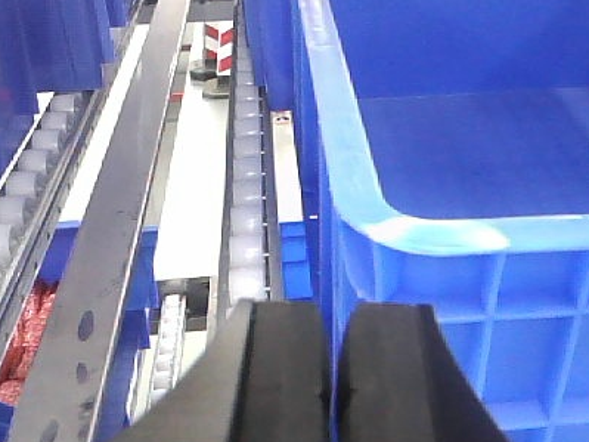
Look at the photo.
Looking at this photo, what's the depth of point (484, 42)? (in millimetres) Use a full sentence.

The camera is separated from point (484, 42) by 604 mm.

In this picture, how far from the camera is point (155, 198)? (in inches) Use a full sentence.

Relative to the camera, point (155, 198) sits at a depth of 20.7 in.

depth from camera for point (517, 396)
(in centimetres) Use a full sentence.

Point (517, 396) is at a depth of 24.2 cm.

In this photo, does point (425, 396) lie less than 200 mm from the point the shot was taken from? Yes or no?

Yes

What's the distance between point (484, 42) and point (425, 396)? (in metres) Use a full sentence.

The segment joining point (484, 42) and point (425, 396) has a length of 0.557 m.

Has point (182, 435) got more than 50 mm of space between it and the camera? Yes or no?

Yes

